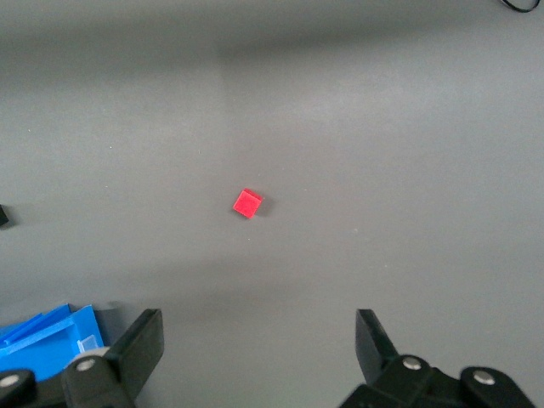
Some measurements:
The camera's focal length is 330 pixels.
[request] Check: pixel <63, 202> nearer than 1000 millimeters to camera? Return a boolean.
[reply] True
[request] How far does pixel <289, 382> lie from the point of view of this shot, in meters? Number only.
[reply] 0.629
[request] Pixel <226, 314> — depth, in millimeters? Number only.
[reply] 613
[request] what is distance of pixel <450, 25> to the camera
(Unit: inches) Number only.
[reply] 20.9
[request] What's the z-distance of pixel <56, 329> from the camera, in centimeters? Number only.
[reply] 52.1
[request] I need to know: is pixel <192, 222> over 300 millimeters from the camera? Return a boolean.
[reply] True
